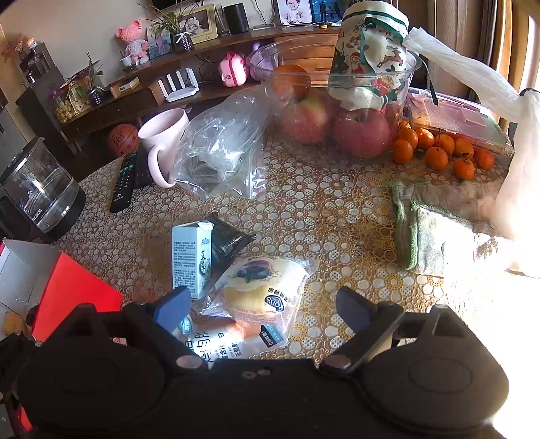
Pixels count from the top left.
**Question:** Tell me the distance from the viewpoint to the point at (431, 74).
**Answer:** 104.5 cm.

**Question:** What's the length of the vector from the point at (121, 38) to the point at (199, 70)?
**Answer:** 70.5 cm.

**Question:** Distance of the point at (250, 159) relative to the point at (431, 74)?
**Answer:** 151.9 cm.

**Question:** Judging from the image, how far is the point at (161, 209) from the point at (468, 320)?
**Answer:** 41.6 cm.

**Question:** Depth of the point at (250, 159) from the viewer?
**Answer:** 31.4 cm.

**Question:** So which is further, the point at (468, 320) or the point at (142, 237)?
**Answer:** The point at (142, 237).

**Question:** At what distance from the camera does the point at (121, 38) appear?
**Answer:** 120.0 cm.

